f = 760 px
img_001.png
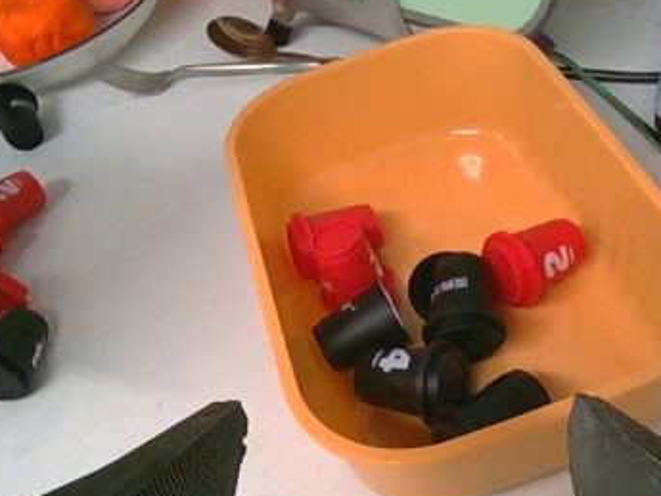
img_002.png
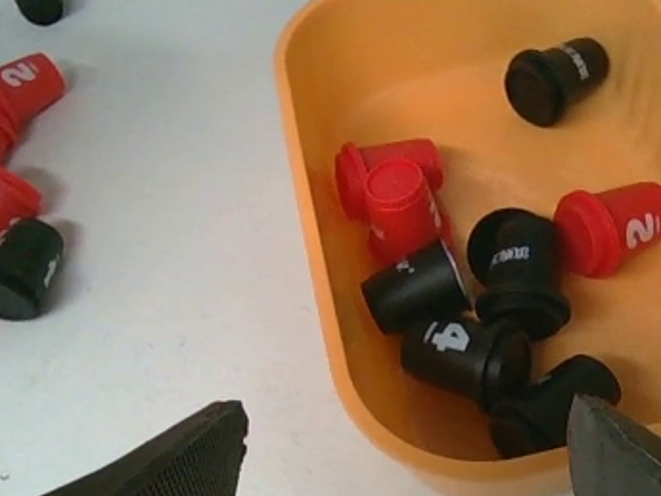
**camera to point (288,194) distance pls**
37.3cm.

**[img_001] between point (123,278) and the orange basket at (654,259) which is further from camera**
Point (123,278).

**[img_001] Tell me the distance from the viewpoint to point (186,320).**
39.9cm.

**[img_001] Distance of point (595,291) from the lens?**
33.9cm.

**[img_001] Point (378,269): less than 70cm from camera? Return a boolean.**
True

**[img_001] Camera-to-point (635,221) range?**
30.7cm.

